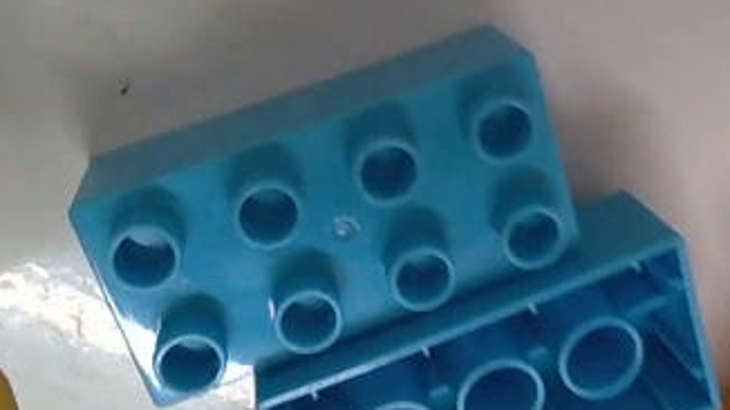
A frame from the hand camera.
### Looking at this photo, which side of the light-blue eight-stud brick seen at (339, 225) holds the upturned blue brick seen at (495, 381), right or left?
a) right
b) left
a

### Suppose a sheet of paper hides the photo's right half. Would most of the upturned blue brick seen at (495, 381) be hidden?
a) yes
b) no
a

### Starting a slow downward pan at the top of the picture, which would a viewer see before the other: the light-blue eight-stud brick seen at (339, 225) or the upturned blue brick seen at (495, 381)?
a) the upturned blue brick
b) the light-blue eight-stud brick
b

